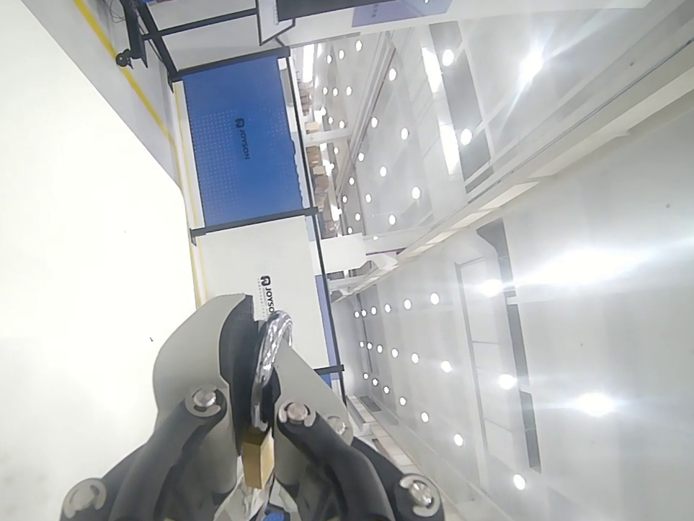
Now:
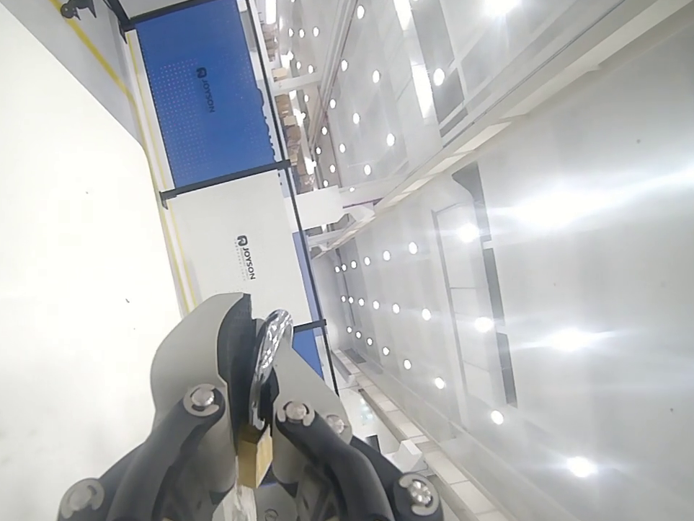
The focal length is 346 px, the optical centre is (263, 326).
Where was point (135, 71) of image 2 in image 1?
[178, 118]
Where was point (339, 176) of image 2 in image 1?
[363, 224]
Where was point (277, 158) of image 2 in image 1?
[305, 204]
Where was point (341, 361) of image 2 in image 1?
[356, 408]
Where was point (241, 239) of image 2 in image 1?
[265, 279]
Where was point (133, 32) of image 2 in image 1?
[180, 83]
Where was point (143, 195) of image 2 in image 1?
[176, 234]
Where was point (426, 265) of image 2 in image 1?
[448, 316]
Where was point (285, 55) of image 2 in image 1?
[318, 110]
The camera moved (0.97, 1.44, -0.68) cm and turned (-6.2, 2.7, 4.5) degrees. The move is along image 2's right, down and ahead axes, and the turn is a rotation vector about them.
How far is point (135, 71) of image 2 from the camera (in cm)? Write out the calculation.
Same point in image 1: (178, 118)
Lens distortion: too large to triangulate
Depth by eye ≈ 277.9 cm
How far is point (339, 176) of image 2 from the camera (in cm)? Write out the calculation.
Same point in image 1: (363, 224)
Lens distortion: small
With the camera's turn undone = (363, 224) rotated by (6.2, -2.7, -4.5) degrees = (339, 176)
Parallax in x = 339 - 339 = 0 px, too small to triangulate
Depth by eye ≈ 652.0 cm
